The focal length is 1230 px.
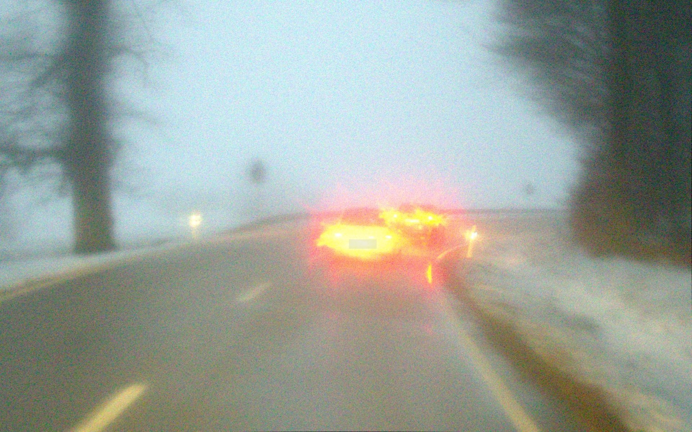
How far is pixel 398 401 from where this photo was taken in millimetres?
9538

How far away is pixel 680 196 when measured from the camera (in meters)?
37.7

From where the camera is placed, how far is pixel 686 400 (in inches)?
447

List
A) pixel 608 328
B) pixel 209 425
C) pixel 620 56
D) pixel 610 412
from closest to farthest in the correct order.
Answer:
pixel 209 425 < pixel 610 412 < pixel 608 328 < pixel 620 56

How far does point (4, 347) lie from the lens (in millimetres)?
12051

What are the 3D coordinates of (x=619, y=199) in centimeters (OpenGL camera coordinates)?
(767, 32, -3435)

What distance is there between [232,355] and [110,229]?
2565cm

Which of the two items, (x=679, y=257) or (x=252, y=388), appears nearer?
(x=252, y=388)

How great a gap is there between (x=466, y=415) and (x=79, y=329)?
6126 mm

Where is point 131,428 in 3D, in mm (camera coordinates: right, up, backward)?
(-1430, -1448, -8297)

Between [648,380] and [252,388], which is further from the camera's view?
[648,380]

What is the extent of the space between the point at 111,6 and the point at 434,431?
31.2m

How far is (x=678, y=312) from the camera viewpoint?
17397mm

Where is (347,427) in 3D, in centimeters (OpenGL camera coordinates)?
(3, -147, -843)

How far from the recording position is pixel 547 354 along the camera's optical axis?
12678 millimetres

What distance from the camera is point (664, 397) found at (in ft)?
35.2

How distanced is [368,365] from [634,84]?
69.4 ft

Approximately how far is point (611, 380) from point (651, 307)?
7.98 meters

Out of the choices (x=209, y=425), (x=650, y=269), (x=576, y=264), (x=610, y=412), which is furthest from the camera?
(x=576, y=264)

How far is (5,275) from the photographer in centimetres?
2042

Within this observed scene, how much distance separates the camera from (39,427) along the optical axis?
327 inches

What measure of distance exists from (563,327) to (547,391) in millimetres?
5329

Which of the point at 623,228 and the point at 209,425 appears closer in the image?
the point at 209,425
